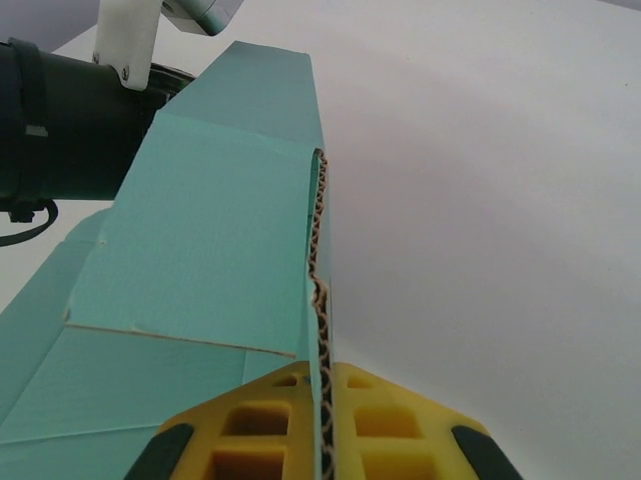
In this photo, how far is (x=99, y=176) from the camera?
0.558 feet

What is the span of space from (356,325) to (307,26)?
373 millimetres

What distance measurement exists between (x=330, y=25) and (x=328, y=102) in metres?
0.133

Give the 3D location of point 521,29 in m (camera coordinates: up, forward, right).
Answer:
(0.220, 0.405, 0.208)

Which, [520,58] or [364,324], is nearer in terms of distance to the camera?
[364,324]

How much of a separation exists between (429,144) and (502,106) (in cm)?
8.0

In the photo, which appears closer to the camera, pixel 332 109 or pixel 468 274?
pixel 468 274

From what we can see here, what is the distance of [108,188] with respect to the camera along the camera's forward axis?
0.177m

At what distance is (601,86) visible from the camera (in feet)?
1.148

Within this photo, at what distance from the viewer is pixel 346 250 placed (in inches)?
12.08

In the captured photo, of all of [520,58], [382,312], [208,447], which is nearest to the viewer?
[208,447]

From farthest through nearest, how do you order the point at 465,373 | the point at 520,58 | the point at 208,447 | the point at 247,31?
the point at 247,31, the point at 520,58, the point at 465,373, the point at 208,447

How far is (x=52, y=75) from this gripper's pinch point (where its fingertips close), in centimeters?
15.6

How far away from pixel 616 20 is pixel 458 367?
393 mm

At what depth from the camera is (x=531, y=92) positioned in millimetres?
359

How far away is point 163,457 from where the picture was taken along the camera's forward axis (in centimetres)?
5.6

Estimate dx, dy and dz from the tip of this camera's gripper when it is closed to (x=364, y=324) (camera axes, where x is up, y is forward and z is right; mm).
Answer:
(-24, 181, 28)

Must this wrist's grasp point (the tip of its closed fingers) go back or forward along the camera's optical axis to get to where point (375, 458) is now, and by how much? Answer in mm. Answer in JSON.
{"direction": "back", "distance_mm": 35}

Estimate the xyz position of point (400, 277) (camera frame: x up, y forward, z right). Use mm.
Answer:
(-28, 288, 57)

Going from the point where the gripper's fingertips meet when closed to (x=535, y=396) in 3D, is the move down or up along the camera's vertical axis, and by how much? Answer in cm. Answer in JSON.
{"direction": "down", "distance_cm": 6.0}

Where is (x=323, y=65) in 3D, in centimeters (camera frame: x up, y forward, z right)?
(19.1, 42.6, 0.0)

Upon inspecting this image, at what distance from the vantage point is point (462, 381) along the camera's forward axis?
247 mm

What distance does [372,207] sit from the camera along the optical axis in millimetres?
323

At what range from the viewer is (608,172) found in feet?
1.000

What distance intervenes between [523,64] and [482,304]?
0.258 m

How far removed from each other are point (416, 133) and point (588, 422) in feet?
0.825

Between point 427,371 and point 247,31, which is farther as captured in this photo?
point 247,31
